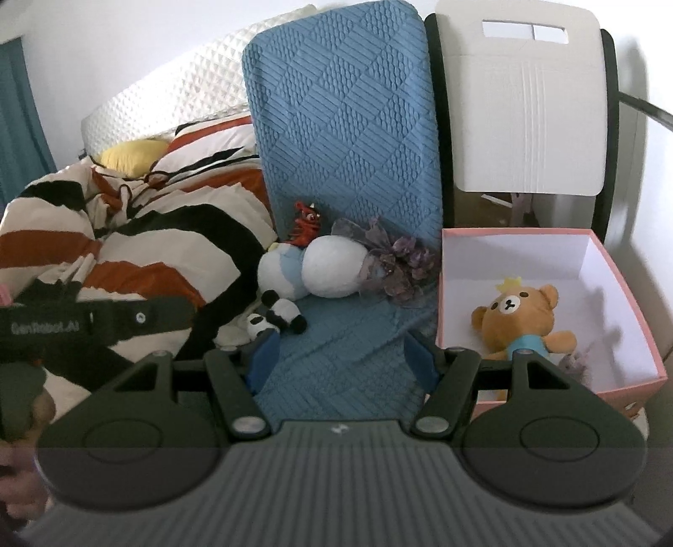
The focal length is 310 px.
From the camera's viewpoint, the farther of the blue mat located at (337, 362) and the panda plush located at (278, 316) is the panda plush.
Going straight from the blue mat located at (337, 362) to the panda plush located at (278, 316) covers 137 millimetres.
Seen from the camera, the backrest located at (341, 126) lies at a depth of 484 millimetres.
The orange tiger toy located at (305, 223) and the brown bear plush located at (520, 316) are 397 millimetres apart.
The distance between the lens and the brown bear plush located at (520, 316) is 353 millimetres.
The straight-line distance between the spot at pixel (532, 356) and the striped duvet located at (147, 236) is 724 millimetres.
